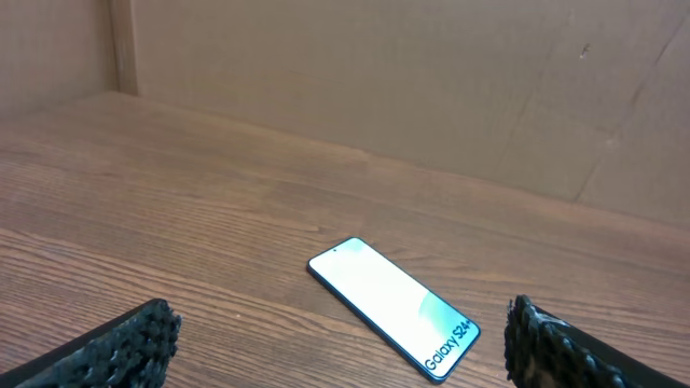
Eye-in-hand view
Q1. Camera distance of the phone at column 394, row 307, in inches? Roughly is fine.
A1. 12 inches

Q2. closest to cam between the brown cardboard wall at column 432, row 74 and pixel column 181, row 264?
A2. pixel column 181, row 264

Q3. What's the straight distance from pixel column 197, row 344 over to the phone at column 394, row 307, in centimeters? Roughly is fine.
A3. 16 centimeters

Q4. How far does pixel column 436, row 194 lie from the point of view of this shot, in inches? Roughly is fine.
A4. 21 inches

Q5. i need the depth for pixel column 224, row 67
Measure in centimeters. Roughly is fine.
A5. 60 centimeters

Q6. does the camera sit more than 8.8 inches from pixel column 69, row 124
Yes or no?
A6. yes

